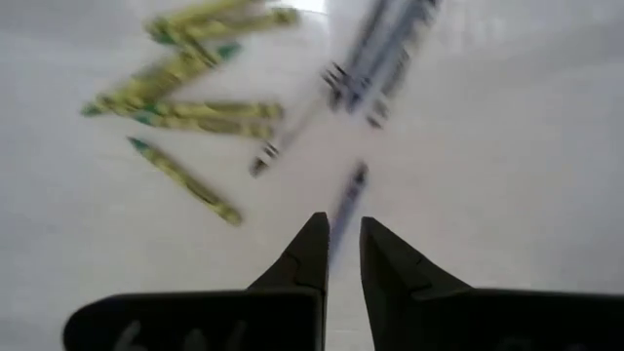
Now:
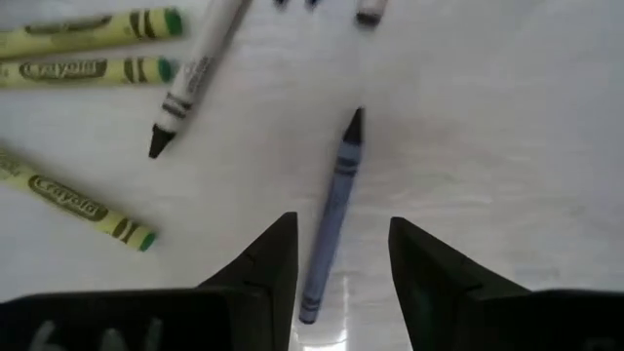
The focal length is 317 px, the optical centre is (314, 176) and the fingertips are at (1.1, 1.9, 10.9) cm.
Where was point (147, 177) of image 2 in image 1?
[246, 186]
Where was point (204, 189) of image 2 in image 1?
[275, 196]
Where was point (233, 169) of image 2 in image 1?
[293, 188]
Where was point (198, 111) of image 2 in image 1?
[282, 155]
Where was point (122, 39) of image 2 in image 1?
[252, 116]
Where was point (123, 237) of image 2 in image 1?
[225, 217]
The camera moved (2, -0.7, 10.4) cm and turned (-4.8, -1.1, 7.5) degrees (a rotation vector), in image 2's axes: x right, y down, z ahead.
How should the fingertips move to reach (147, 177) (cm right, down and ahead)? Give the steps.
Match in image 1: (246, 186)
Lens distortion: small
Corrected for the turn = (246, 186) rotated by (4.8, 1.1, -7.5) degrees = (252, 168)
Disparity in x = 252 − 147 = 105 px
Pixels from centre = 252 − 314 = -62 px
Depth = (focal length × move right − pixels from centre × move ahead) / disparity = (317 × 2 − (-62) × 10.4) / 105 = (634 − (-644.8)) / 105 = 1278.8 / 105 = 12.2 cm
Right of the camera = (x − centre x) × depth / focal length = (147 − 314) × 12.2 / 317 = -6.4 cm
Down from the camera = (y − centre y) × depth / focal length = (177 − 176) × 12.2 / 317 = 0.0 cm
Offset = (right, down, depth) − fingertips = (-6.4, 0.0, 12.2) − (1.1, 1.9, 10.9) = (-7.5, -1.9, 1.3) cm
Between the fingers? no
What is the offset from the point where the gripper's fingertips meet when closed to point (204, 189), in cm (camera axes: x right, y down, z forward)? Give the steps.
Match in image 1: (275, 196)
Lens distortion: small
Corrected for the turn = (275, 196) rotated by (4.8, 1.1, -7.5) degrees = (282, 174)
Disparity in x = 282 − 204 = 78 px
Pixels from centre = 282 − 314 = -32 px
Depth = (focal length × move right − pixels from centre × move ahead) / disparity = (317 × 2 − (-32) × 10.4) / 78 = (634 − (-332.8)) / 78 = 966.8 / 78 = 12.4 cm
Right of the camera = (x − centre x) × depth / focal length = (204 − 314) × 12.4 / 317 = -4.3 cm
Down from the camera = (y − centre y) × depth / focal length = (189 − 176) × 12.4 / 317 = 0.5 cm
Offset = (right, down, depth) − fingertips = (-4.3, 0.5, 12.4) − (1.1, 1.9, 10.9) = (-5.4, -1.4, 1.5) cm
Between the fingers? no
